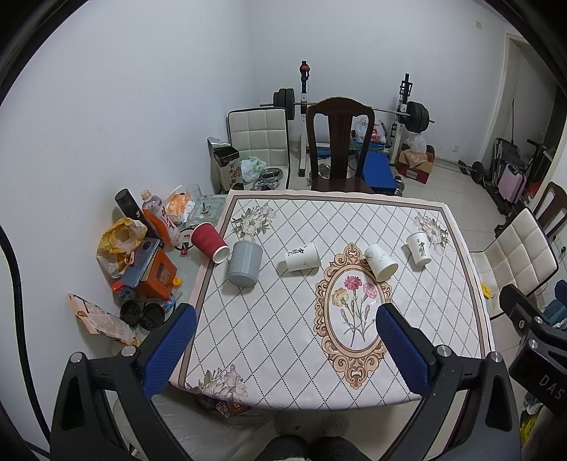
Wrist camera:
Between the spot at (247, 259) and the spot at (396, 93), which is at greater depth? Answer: the spot at (396, 93)
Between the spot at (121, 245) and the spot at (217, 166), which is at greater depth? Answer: the spot at (217, 166)
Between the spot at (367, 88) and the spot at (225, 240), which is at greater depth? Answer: the spot at (367, 88)
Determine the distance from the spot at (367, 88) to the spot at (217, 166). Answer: around 180.2 cm
